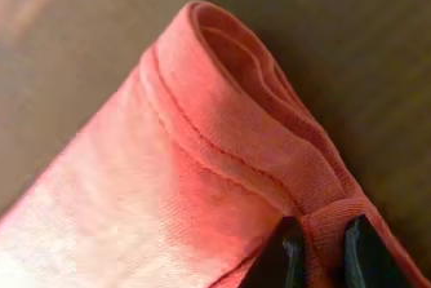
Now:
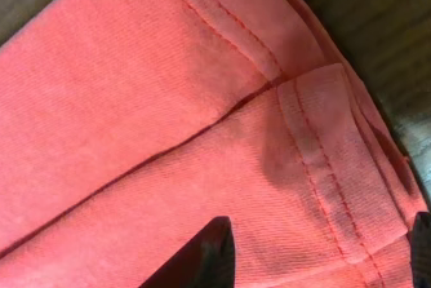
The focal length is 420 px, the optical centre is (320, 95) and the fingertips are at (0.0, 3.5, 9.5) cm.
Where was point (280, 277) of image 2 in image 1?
out of view
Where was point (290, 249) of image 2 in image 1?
out of view
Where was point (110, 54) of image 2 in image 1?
[114, 203]
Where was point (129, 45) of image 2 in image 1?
[131, 192]
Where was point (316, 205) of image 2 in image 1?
out of view
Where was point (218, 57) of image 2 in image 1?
[222, 197]
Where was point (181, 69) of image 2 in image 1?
[185, 214]
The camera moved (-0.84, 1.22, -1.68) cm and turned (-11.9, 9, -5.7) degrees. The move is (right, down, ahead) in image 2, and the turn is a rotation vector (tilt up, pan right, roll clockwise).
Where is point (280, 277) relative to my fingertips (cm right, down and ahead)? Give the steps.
Match in image 1: out of view, so can't triangulate
Depth by eye: about 13.3 cm
Right of the camera = (x - centre x) * depth / focal length = (280 - 320) * 13.3 / 420 = -1.3 cm
Down from the camera = (y - centre y) * depth / focal length = (277 - 95) * 13.3 / 420 = 5.8 cm
From the fingertips = (right, down, depth) - fingertips = (-1.3, 5.8, 13.3) - (0.0, 3.5, 9.5) = (-1.3, 2.3, 3.8) cm
If I closed now, would that point be between the fingertips? no
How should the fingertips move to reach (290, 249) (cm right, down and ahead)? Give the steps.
Match in image 1: out of view, so can't triangulate
Depth by eye: about 12.9 cm
Right of the camera = (x - centre x) * depth / focal length = (290 - 320) * 12.9 / 420 = -0.9 cm
Down from the camera = (y - centre y) * depth / focal length = (249 - 95) * 12.9 / 420 = 4.7 cm
From the fingertips = (right, down, depth) - fingertips = (-0.9, 4.7, 12.9) - (0.0, 3.5, 9.5) = (-0.9, 1.2, 3.4) cm
If I closed now, would that point be between the fingertips? no
